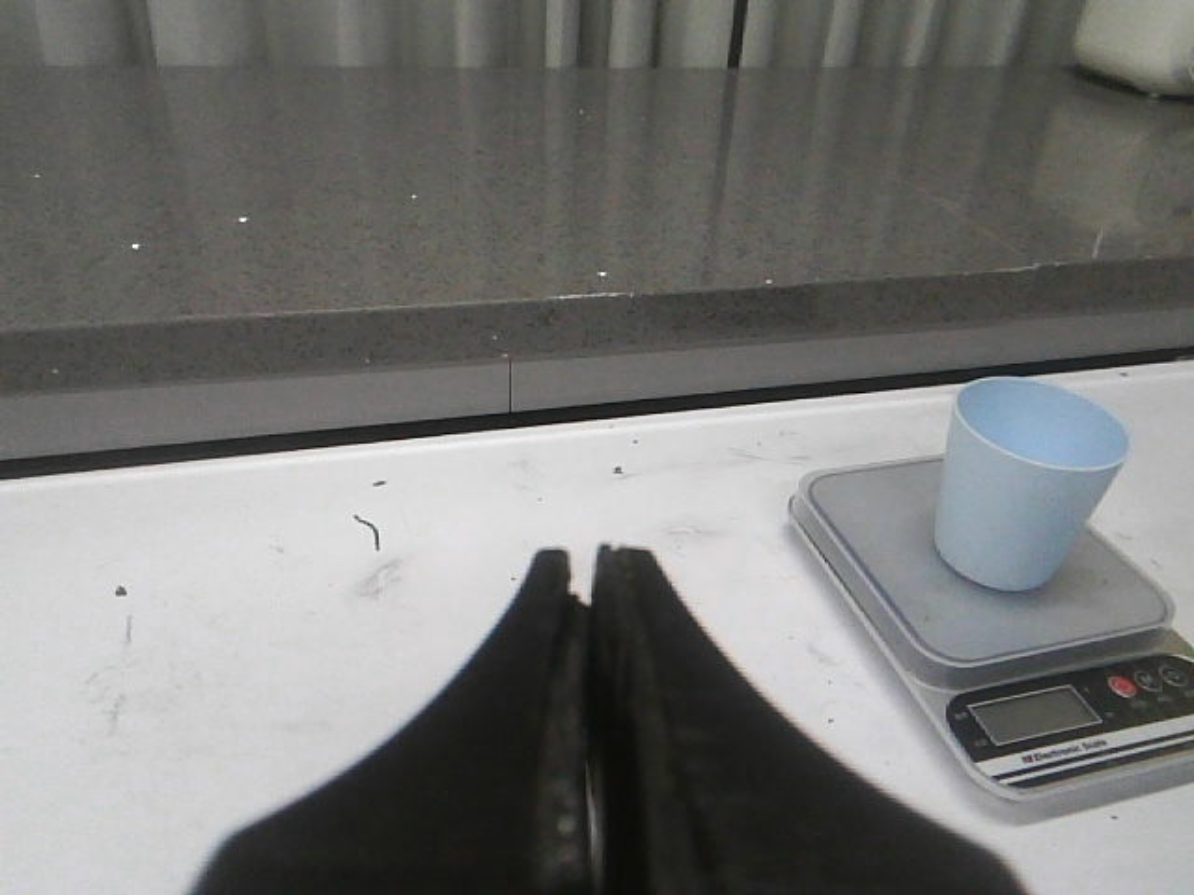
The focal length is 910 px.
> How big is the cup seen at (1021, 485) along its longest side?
10.1 cm or so.
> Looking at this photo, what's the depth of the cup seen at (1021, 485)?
Maybe 39.8 cm.
